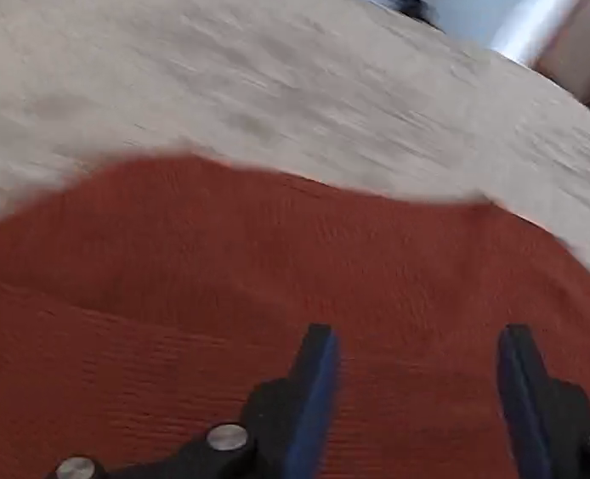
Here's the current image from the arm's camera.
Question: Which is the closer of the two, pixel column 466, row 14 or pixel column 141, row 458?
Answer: Pixel column 141, row 458

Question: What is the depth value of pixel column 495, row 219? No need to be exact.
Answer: 31 cm

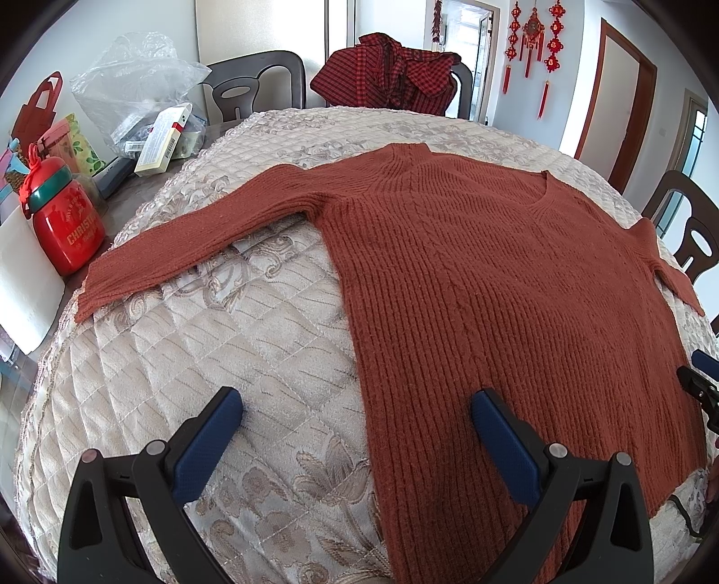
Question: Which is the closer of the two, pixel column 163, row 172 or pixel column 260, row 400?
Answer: Pixel column 260, row 400

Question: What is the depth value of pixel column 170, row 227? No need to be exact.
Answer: 18 cm

